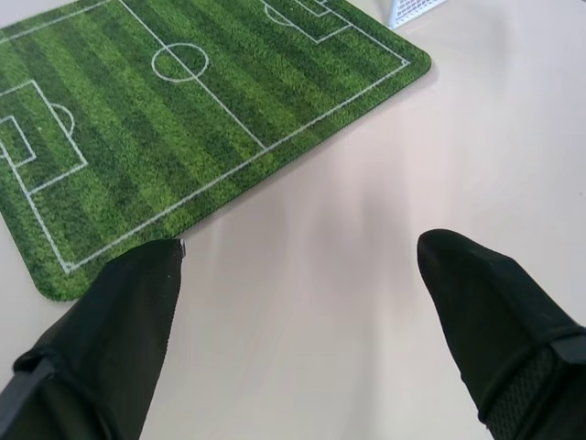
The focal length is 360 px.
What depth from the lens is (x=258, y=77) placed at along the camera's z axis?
19.5cm

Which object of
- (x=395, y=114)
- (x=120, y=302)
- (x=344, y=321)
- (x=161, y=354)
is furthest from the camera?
(x=395, y=114)

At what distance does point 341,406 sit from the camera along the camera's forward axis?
0.132m

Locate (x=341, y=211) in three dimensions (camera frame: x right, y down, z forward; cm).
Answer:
(2.4, -0.4, 16.4)

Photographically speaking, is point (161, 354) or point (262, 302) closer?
point (161, 354)

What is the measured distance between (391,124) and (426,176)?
0.034 metres

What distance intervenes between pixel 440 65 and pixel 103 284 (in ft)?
0.690

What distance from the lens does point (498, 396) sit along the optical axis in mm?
67

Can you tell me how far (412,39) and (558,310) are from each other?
0.197m

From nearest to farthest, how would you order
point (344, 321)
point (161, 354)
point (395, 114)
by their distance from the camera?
point (161, 354) < point (344, 321) < point (395, 114)

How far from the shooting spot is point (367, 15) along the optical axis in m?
0.221

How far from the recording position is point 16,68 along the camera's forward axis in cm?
19.4

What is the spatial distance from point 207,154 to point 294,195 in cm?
4.6

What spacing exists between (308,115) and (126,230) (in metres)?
0.103

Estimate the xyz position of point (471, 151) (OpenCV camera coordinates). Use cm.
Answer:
(9.2, -3.4, 18.0)

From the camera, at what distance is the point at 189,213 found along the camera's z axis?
0.512 ft

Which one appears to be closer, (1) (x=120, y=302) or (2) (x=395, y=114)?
(1) (x=120, y=302)

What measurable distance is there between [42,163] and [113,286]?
0.131 meters

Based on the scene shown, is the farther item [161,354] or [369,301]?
[369,301]

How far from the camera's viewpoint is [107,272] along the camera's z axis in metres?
0.072

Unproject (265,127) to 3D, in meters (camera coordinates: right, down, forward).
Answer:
(-0.011, -0.045, 0.180)

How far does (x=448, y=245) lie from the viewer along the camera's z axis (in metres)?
0.087

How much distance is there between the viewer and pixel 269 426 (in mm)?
128
